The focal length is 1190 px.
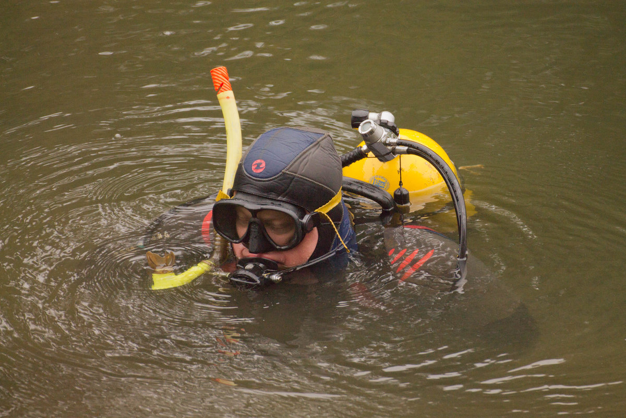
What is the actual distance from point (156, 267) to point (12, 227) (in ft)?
5.02

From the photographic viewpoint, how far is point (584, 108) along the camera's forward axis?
10.3 m

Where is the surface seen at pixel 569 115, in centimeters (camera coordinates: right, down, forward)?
(218, -79, 1012)

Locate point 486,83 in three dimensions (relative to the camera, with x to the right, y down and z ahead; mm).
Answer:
(1658, -1194, 11406)

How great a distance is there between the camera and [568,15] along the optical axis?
13.8 metres

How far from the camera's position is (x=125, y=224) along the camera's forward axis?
7223 mm

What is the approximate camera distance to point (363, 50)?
43.2 ft

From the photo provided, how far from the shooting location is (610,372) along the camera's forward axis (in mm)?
4605

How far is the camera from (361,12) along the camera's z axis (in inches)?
575

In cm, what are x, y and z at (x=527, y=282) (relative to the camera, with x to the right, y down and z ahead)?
(107, 37, 595)

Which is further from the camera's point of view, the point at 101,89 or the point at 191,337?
the point at 101,89

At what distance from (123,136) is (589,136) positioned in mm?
3811

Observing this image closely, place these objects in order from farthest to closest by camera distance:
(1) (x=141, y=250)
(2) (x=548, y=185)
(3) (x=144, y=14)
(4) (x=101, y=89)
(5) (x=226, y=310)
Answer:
(3) (x=144, y=14) → (4) (x=101, y=89) → (2) (x=548, y=185) → (1) (x=141, y=250) → (5) (x=226, y=310)

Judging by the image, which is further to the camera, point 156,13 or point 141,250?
point 156,13

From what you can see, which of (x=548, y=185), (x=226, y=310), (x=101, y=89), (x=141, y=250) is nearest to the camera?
(x=226, y=310)

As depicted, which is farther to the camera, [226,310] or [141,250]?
[141,250]

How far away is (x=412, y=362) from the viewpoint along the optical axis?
187 inches

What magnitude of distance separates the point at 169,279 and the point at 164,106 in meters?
5.47

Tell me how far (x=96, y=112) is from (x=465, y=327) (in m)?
6.40

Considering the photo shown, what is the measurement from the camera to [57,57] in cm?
1294

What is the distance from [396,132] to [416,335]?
1.54 meters

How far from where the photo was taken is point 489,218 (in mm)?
7328

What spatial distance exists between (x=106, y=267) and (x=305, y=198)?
4.67 ft
